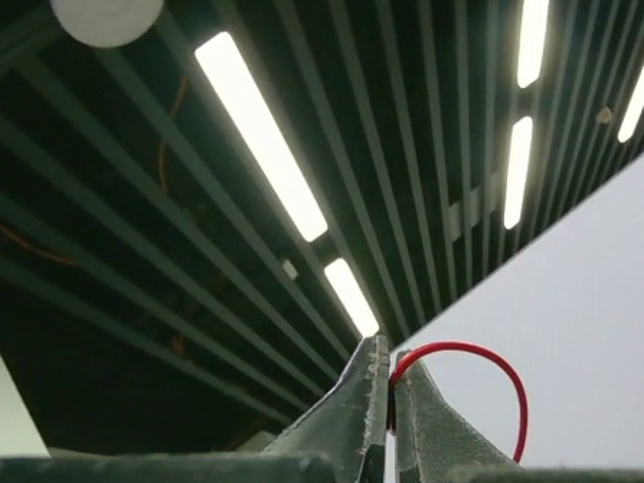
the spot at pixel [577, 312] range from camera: 735 mm.
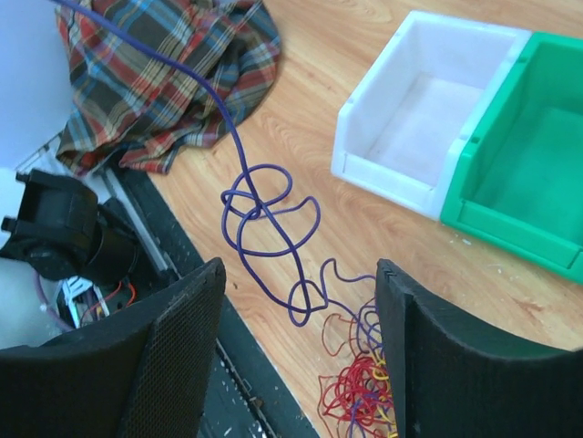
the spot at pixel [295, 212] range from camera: 433 mm.
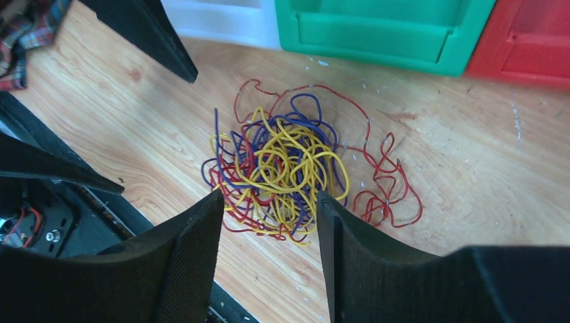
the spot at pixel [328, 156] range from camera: 220 mm.
